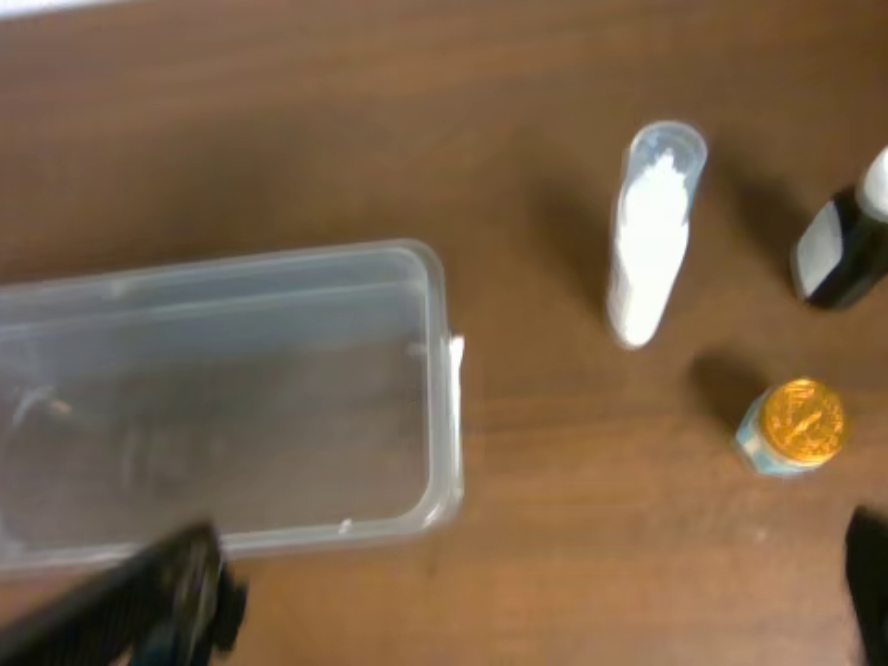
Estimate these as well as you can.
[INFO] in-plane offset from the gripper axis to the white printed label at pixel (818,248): right 16.4 centimeters, down 2.2 centimeters
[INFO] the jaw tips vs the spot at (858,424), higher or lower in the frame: lower
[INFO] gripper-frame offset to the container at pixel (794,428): right 13.3 centimeters, down 8.7 centimeters, forward 16.6 centimeters
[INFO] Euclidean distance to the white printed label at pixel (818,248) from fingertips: 29.1 centimeters
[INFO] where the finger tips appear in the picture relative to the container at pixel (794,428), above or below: below
